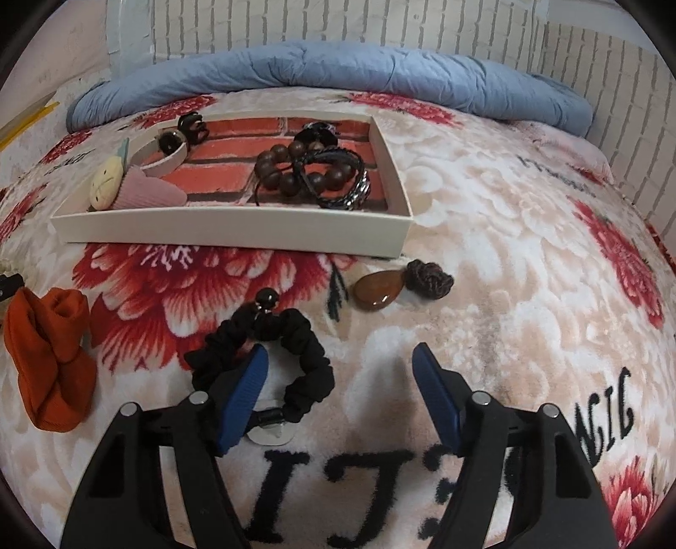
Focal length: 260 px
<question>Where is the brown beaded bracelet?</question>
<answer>It is inside the shallow white box with the brick-patterned bottom.</answer>
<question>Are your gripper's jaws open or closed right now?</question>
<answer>They are open, with a wide gap between the two fingertips.</answer>
<question>please estimate depth for the shallow white tray at (233,232)
Answer in a sentence.</question>
<answer>It's roughly 6.1 inches from the lens.</answer>
<question>What's the range from the camera to the amber teardrop pendant at (376,292)? Answer in a sentence.</question>
<answer>The amber teardrop pendant at (376,292) sits about 6.0 inches away.</answer>
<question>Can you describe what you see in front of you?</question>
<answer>Your two blue-tipped gripper fingers are over a floral bedspread holding a black scrunchie, an orange fabric item, a brown teardrop-shaped piece and a shallow box of hair ties and bracelets, with a rolled blue fabric bundle behind.</answer>
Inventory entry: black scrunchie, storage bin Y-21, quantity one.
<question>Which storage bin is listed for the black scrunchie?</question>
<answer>Bin Y-21</answer>
